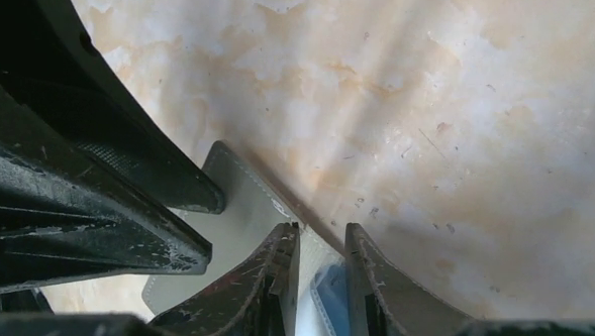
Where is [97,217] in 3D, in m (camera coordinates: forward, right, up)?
(0.144, -0.064, -0.016)

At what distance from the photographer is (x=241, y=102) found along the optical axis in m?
0.196

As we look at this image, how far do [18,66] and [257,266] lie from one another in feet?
0.373

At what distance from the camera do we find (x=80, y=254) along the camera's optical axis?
0.156 metres

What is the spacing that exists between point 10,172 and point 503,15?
148 millimetres

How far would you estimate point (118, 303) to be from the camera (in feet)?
0.969

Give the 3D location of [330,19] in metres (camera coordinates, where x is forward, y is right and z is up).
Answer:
(0.159, 0.012, 0.054)

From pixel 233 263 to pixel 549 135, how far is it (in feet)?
0.466

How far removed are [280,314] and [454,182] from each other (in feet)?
0.217

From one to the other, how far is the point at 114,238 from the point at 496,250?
12.3 centimetres

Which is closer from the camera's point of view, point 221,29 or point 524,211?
point 524,211

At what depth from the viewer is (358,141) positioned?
15.6 cm

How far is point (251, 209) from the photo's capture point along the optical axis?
7.62 inches

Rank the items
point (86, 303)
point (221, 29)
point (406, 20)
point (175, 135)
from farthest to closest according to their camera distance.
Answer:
1. point (86, 303)
2. point (175, 135)
3. point (221, 29)
4. point (406, 20)

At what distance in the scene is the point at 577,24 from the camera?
10.7cm

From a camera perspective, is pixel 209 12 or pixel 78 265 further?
pixel 209 12

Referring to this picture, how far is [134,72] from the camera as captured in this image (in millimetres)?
254

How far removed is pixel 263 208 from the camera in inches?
7.43

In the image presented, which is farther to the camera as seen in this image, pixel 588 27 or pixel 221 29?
pixel 221 29

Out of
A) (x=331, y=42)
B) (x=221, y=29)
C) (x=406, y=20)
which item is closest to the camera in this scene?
(x=406, y=20)

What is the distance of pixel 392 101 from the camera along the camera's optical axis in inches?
5.72

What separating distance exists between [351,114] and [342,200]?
3.2 centimetres

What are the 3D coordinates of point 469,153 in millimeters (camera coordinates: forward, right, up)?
(129, 52, 4)
